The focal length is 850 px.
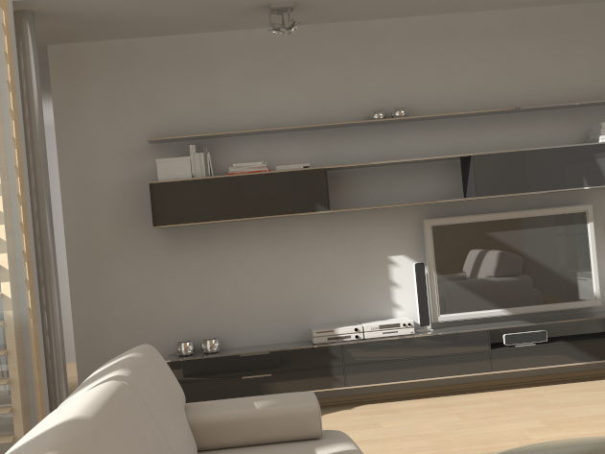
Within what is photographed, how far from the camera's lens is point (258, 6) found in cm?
546

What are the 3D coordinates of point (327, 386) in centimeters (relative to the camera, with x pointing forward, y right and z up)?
(575, 17, -108)

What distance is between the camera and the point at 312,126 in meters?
5.86

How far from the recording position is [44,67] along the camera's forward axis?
262 inches

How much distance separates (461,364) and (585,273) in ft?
3.78

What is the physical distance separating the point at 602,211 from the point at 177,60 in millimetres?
3249

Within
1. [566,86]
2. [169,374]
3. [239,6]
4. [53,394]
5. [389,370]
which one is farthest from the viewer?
[566,86]

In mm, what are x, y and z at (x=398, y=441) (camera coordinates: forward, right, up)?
(4840, 545, -1216)

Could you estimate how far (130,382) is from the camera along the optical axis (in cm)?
262

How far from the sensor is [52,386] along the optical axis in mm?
5024

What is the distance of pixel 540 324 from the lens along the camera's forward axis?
6167mm

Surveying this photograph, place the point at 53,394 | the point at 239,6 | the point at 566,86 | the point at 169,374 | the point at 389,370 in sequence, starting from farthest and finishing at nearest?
1. the point at 566,86
2. the point at 389,370
3. the point at 239,6
4. the point at 53,394
5. the point at 169,374

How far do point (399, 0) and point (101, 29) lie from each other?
1.99 metres

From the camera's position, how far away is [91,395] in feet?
7.51

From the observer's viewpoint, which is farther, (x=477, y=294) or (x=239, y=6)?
(x=477, y=294)

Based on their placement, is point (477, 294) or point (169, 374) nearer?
point (169, 374)

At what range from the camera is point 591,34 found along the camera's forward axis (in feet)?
20.4

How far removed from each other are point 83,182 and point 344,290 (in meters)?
1.99

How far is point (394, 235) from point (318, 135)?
896mm

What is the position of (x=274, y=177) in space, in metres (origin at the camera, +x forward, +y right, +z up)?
(5.75, -0.19, 0.34)

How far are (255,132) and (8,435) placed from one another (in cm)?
274

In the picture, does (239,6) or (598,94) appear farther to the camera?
(598,94)

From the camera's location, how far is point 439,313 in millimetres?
6029
